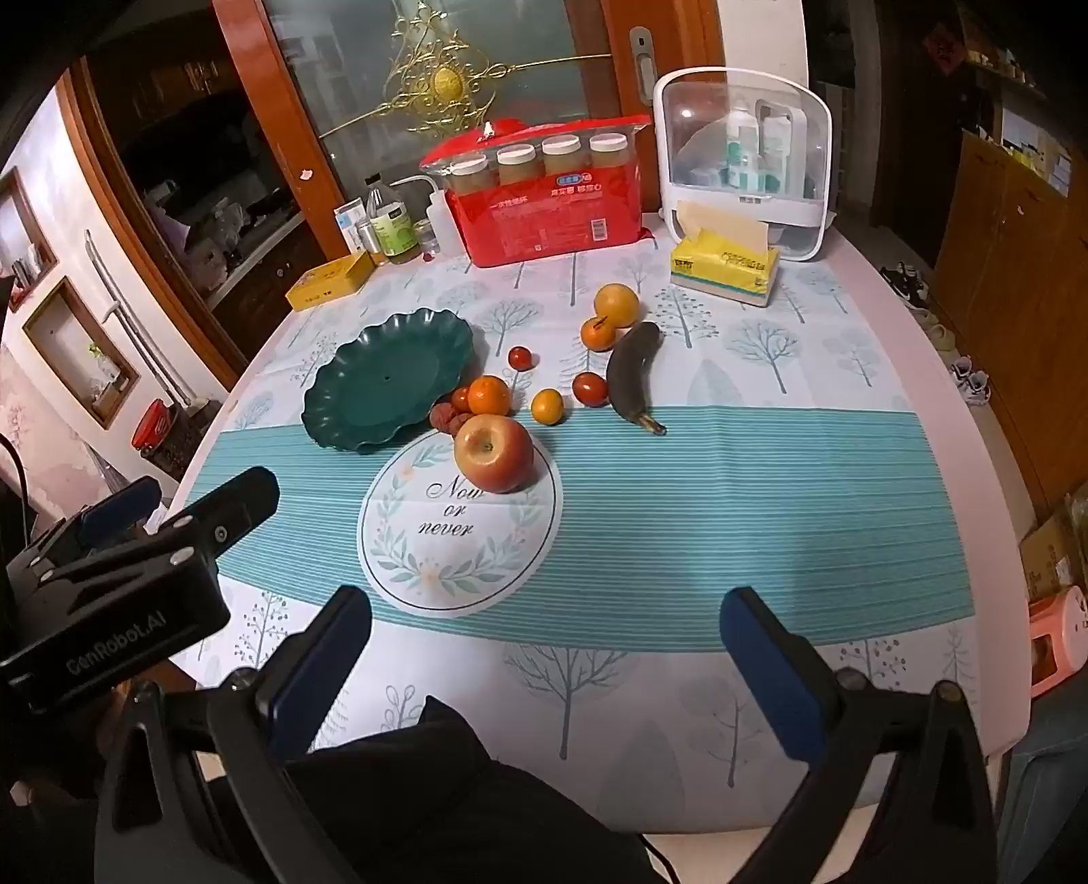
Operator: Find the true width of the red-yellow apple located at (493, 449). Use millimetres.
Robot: ~67 millimetres
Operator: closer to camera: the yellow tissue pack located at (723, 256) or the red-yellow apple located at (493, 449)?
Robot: the red-yellow apple
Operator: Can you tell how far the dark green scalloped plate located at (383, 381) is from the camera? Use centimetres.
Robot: ~49.8 centimetres
